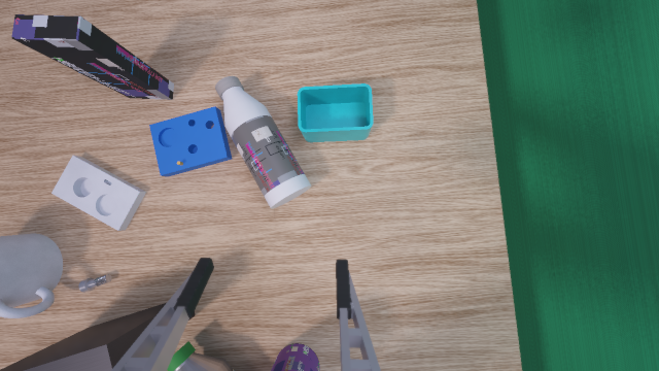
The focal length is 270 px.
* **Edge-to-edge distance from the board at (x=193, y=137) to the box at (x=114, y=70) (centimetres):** 3.1
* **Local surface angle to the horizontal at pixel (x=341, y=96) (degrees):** 90
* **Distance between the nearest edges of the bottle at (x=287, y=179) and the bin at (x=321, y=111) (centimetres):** 2.1
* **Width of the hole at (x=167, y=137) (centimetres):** 2.5
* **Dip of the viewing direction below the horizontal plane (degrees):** 85
